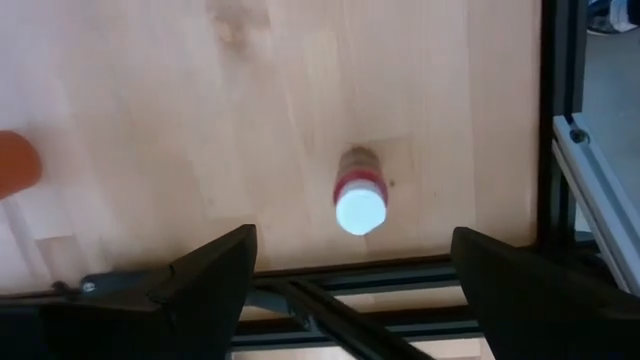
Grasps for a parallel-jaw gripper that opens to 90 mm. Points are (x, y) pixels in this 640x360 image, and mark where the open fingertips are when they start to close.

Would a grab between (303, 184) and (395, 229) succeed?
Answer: Yes

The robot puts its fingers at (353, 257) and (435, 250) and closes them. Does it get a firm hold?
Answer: No

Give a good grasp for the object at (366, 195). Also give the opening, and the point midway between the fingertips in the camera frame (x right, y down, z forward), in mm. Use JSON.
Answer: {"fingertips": [[317, 192], [403, 189]], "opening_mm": 53, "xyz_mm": [23, 5, 201]}

